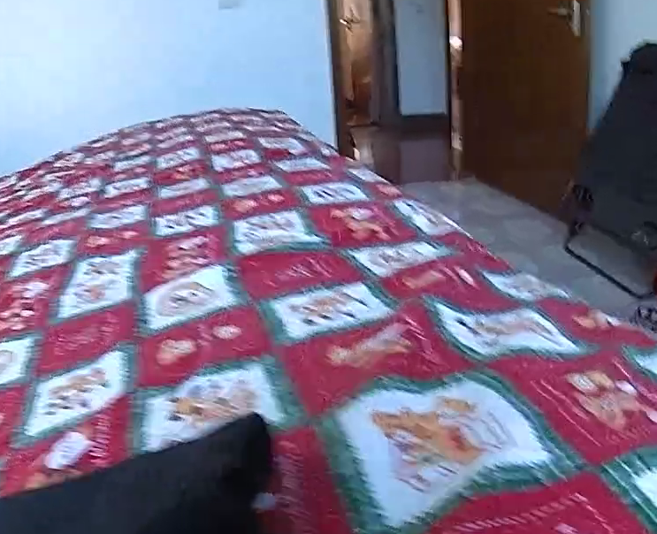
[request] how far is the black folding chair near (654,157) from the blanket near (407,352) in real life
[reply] ~69.2 in
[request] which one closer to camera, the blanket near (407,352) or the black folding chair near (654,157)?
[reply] It looks like the blanket is nearer.
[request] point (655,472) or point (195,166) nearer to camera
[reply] Point (655,472) is closer to the camera.
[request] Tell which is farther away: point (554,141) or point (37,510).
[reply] That's point (554,141).
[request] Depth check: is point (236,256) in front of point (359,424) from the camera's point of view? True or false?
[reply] false
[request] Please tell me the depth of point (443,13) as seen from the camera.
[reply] Around 161.3 in.
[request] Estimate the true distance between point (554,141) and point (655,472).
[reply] It comes to 94.9 in.
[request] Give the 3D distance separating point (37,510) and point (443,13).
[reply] Somewhere around 182.1 in.
